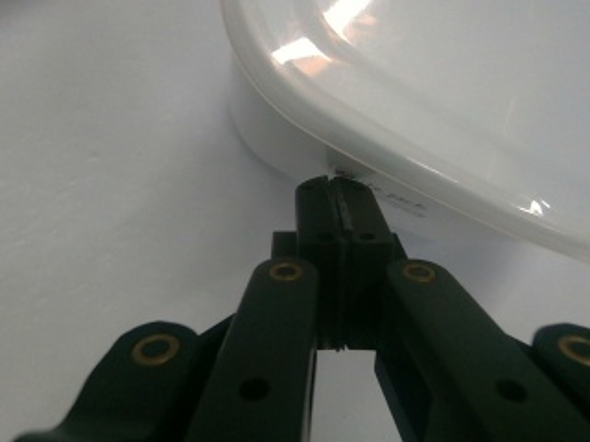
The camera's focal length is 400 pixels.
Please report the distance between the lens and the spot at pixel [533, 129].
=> Approximately 15.6 centimetres
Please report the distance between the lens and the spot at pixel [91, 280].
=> Approximately 11.7 centimetres
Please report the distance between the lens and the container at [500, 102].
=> Approximately 15.4 centimetres
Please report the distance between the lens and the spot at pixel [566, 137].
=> Approximately 15.9 centimetres
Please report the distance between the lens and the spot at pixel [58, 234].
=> Approximately 11.7 centimetres
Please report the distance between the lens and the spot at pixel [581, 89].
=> Approximately 16.3 centimetres
